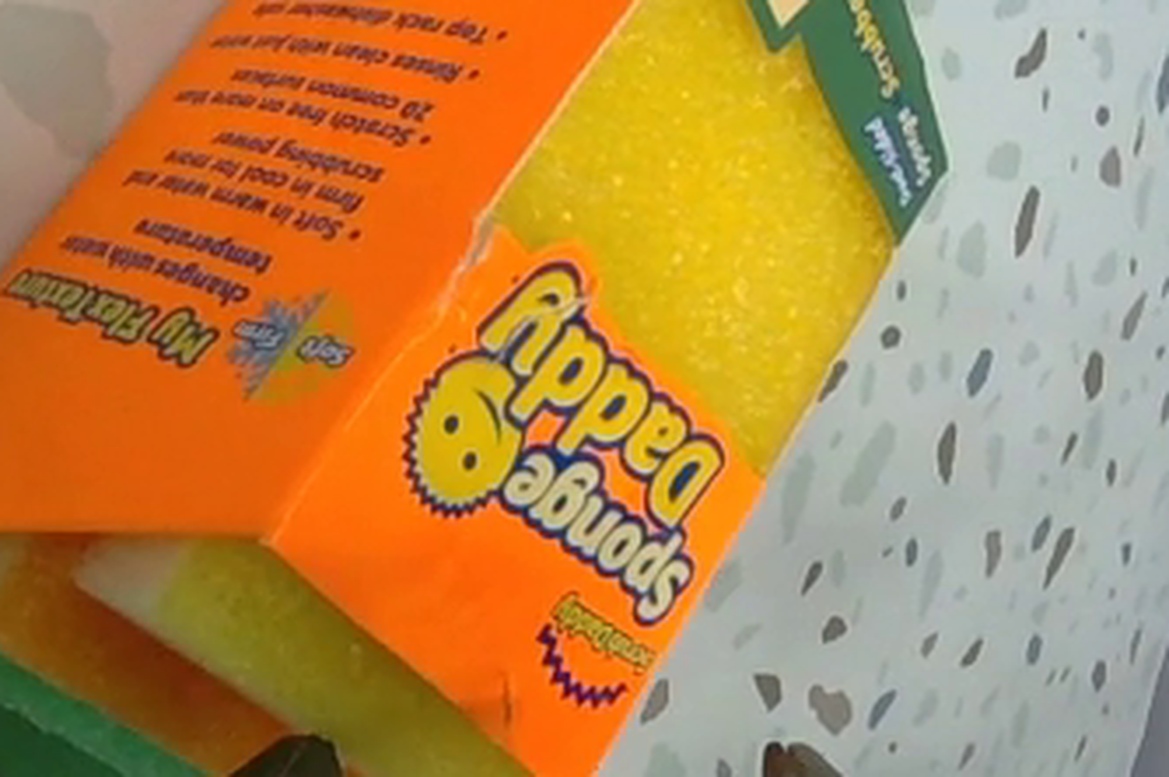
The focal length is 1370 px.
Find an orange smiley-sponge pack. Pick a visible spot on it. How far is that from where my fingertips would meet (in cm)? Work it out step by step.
Where the fingertips would meet: pixel (545, 769), depth ≈ 14.8 cm
Orange smiley-sponge pack: pixel (383, 393), depth ≈ 13.1 cm
Ahead = object depth − fingertip depth = 13.1 − 14.8 = -1.7 cm
Right of the fingertips ≈ -1.5 cm
Down from the fingertips ≈ -3.9 cm
Total distance = √(ahead² + right² + down²) = √((-1.7)² + (-1.5)² + (-3.9)²) = 4.5 cm
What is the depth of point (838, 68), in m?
0.173
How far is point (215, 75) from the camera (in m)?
0.168
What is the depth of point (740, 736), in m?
0.345
